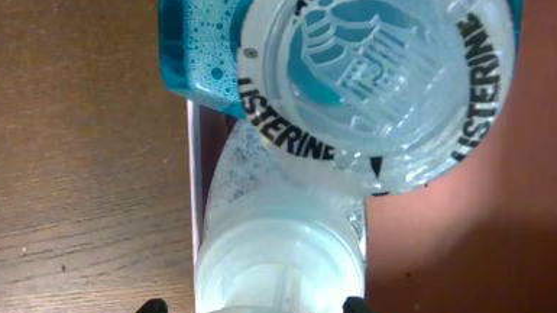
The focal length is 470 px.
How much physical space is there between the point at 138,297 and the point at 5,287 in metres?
0.079

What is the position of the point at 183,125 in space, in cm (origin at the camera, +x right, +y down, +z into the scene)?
(-4.8, -1.6, 23.6)

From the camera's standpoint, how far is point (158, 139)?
23.8 cm

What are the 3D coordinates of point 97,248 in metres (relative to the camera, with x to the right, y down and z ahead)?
(-0.100, 0.051, 0.256)

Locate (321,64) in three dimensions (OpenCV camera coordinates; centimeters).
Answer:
(0.5, -1.1, 5.4)

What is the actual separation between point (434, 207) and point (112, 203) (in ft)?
0.555

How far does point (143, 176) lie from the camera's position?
243mm

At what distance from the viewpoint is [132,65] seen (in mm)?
228

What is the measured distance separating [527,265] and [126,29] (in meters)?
0.237

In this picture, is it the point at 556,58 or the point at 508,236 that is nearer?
the point at 556,58

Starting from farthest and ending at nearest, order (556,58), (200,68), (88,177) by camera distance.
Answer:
(88,177) → (556,58) → (200,68)

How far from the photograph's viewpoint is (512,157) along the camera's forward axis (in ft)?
0.772

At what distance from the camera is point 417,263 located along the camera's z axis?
25.2cm

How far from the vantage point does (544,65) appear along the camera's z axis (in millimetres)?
223

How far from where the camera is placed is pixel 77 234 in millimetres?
254

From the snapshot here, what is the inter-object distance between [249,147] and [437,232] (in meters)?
0.155

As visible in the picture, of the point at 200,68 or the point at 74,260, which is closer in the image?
the point at 200,68

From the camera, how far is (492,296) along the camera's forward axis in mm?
255

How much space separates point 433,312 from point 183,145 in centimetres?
16.2

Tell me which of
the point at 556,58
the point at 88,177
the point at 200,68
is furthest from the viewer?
the point at 88,177

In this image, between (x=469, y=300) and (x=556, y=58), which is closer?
(x=556, y=58)

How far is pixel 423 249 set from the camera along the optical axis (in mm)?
250

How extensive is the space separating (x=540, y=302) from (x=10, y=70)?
301 millimetres
